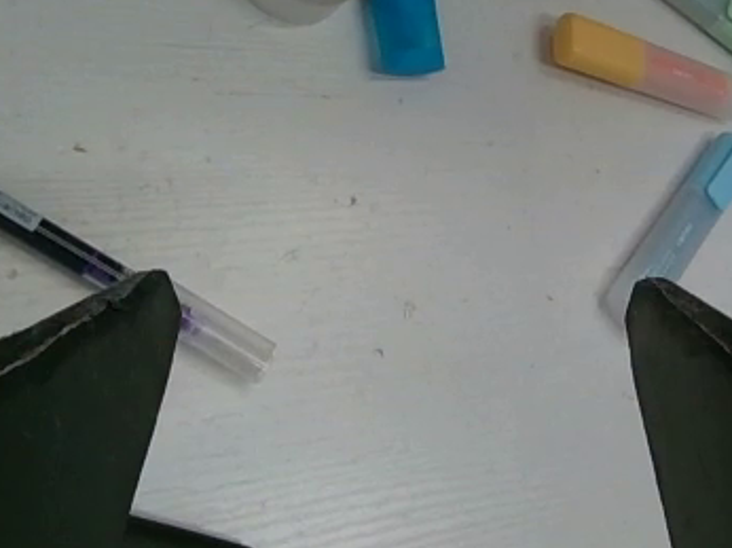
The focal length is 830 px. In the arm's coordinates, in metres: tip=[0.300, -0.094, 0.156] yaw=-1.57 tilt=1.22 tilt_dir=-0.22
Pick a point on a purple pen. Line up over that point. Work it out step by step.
Purple pen: pixel (212, 331)
Spot straight below the gripper: (186, 351)
Gap right in the picture ~ 0.008 m
Gap up in the picture ~ 0.007 m
Picture right, in the arm's axes = (cos(yaw), sin(yaw)) = (cos(-1.57), sin(-1.57)) = (0.001, -1.000)
Picture up, in the arm's axes = (-sin(yaw), cos(yaw)) = (1.000, 0.001)
Move = gap right * picture right + gap up * picture up = 0.008 * (0.001, -1.000) + 0.007 * (1.000, 0.001) = (0.007, -0.008) m
Goal = tip + move = (0.300, -0.094) + (0.007, -0.008) = (0.307, -0.102) m
Length of the move = sqrt(0.007**2 + (-0.008)**2) = 0.011 m
Lined up before moving (within 0.02 m)? 0.011 < 0.02, so yes
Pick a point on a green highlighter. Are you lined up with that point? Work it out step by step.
Green highlighter: pixel (705, 3)
Spot straight below the gripper: (186, 351)
Gap right in the picture ~ 0.232 m
Gap up in the picture ~ 0.179 m
Picture right, in the arm's axes = (cos(yaw), sin(yaw)) = (cos(-1.57), sin(-1.57)) = (0.001, -1.000)
Picture up, in the arm's axes = (-sin(yaw), cos(yaw)) = (1.000, 0.001)
Move = gap right * picture right + gap up * picture up = 0.232 * (0.001, -1.000) + 0.179 * (1.000, 0.001) = (0.179, -0.232) m
Goal = tip + move = (0.300, -0.094) + (0.179, -0.232) = (0.479, -0.326) m
Length of the move = sqrt(0.179**2 + (-0.232)**2) = 0.293 m
Lined up (within 0.02 m)? 0.293 >= 0.02, so no
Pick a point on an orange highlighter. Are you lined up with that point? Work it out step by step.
Orange highlighter: pixel (587, 45)
Spot straight below the gripper: (186, 351)
Gap right in the picture ~ 0.152 m
Gap up in the picture ~ 0.135 m
Picture right, in the arm's axes = (cos(yaw), sin(yaw)) = (cos(-1.57), sin(-1.57)) = (0.001, -1.000)
Picture up, in the arm's axes = (-sin(yaw), cos(yaw)) = (1.000, 0.001)
Move = gap right * picture right + gap up * picture up = 0.152 * (0.001, -1.000) + 0.135 * (1.000, 0.001) = (0.135, -0.152) m
Goal = tip + move = (0.300, -0.094) + (0.135, -0.152) = (0.435, -0.246) m
Length of the move = sqrt(0.135**2 + (-0.152)**2) = 0.203 m
Lined up (within 0.02 m)? 0.203 >= 0.02, so no
